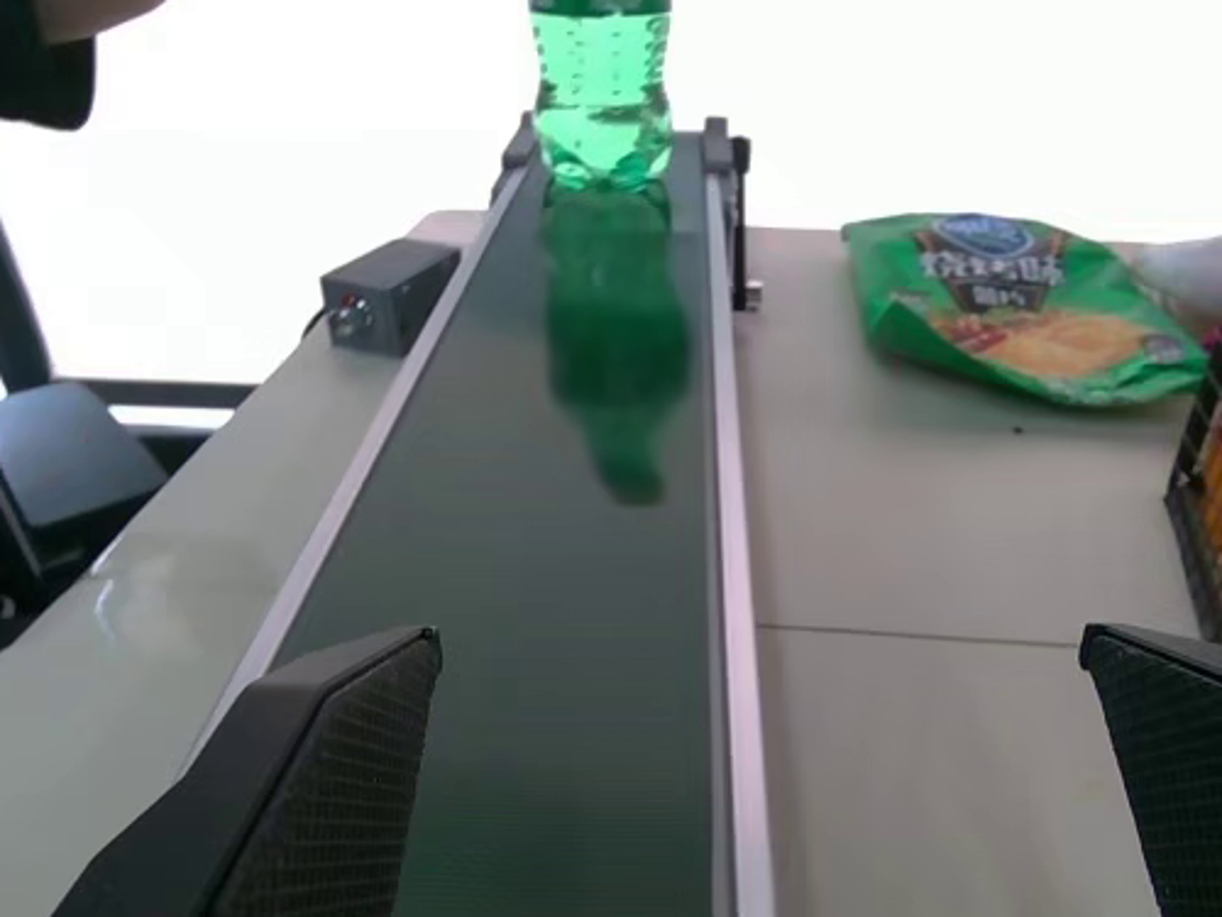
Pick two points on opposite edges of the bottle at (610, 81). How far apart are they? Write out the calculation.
Real size ≈ 5.3 cm
Edges: (541, 81), (663, 81)
Size in the image = 663 - 541 = 122 px
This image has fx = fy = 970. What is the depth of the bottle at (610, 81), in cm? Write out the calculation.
Distance from the camera = focal length * real size / size in the image = 970 * 5.3 / 122 = 42.1 cm
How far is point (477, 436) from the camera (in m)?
0.250
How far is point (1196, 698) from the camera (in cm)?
8.2
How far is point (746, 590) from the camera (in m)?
0.200
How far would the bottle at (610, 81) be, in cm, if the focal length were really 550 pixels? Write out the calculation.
Distance from the camera = focal length * real size / size in the image = 550 * 5.3 / 122 = 23.9 cm
